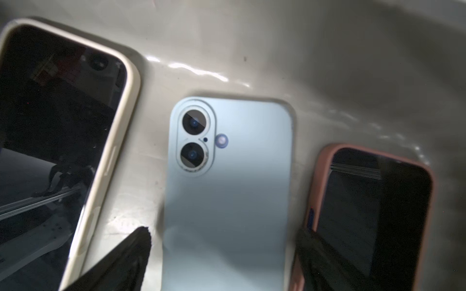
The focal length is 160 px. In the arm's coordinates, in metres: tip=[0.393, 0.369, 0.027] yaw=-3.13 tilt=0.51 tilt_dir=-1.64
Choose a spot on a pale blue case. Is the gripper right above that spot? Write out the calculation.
Pale blue case: at (227, 201)
Where the gripper would land: (226, 234)
Offset right in the picture ≈ 0.000 m
Offset up in the picture ≈ 0.018 m
Picture right, in the arm's axes = (cos(yaw), sin(yaw)) = (cos(-3.13), sin(-3.13)) = (-1.000, -0.012)
Picture up, in the arm's axes = (-sin(yaw), cos(yaw)) = (0.012, -1.000)
Move = offset right × picture right + offset up × picture up = 0.000 × (-1.000, -0.012) + 0.018 × (0.012, -1.000) = (0.000, -0.018) m
Goal = tip + move = (0.393, 0.369) + (0.000, -0.018) = (0.393, 0.351) m
Length of the move = √(0.000² + (-0.018)²) = 0.018 m
Lined up (within 0.02 m)? 0.018 < 0.02, so yes
